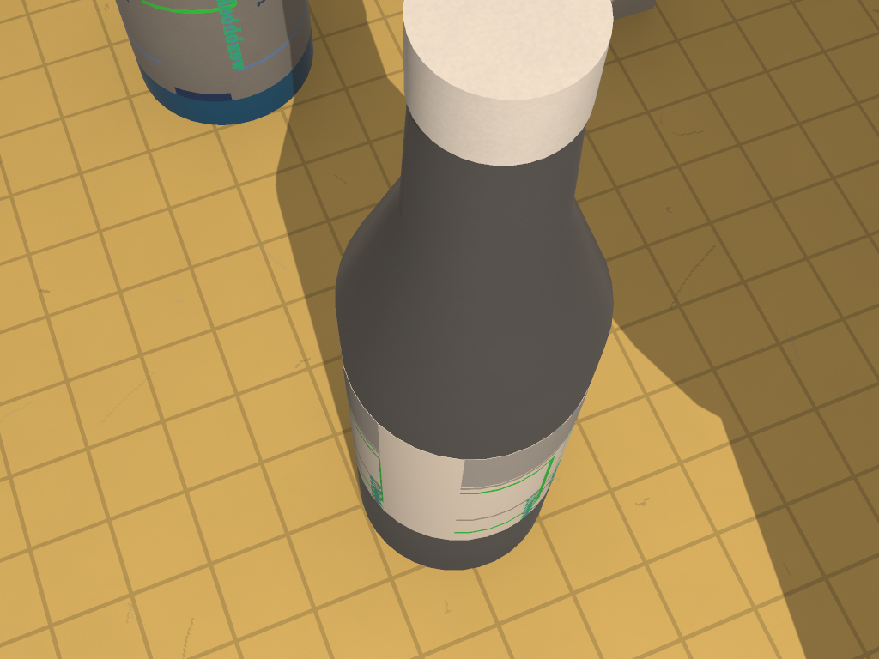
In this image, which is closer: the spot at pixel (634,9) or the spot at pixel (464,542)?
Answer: The spot at pixel (464,542) is closest.
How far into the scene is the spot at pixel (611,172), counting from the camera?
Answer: I'd estimate 426mm.
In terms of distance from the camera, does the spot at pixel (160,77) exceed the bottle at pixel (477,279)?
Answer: Yes
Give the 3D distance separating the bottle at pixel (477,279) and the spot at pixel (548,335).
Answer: Roughly 24mm in a straight line.
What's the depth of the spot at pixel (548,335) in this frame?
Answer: I'd estimate 226mm.
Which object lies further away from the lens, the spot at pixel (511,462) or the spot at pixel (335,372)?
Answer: The more distant is the spot at pixel (335,372).
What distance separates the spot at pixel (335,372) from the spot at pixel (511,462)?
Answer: Roughly 135mm in a straight line.
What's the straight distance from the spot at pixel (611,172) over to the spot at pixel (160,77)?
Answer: Estimated: 165mm.
